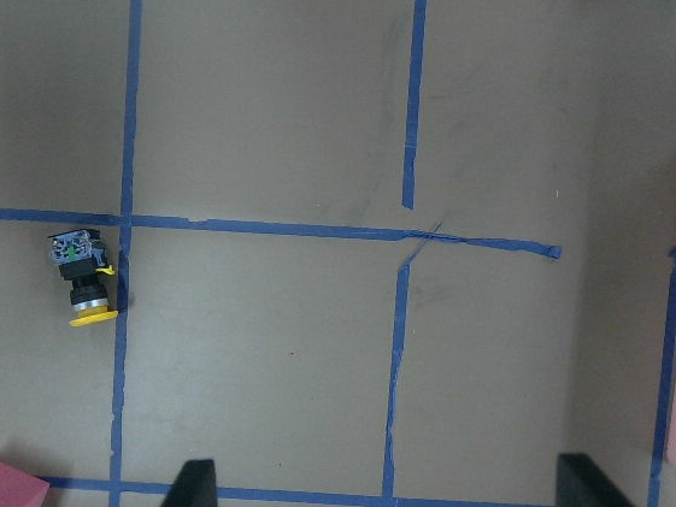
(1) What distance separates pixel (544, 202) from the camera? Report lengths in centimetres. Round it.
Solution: Pixel (544, 202) sits about 49 cm away.
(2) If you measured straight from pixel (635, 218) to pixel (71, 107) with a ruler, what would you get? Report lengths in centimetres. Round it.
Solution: Just about 50 cm.
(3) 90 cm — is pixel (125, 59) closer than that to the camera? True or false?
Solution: True
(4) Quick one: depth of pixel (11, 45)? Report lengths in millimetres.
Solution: Its depth is about 483 mm.
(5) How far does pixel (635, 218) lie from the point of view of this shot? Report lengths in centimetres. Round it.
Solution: Somewhere near 48 cm.
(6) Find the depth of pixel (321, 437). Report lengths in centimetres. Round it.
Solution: Its depth is about 49 cm.
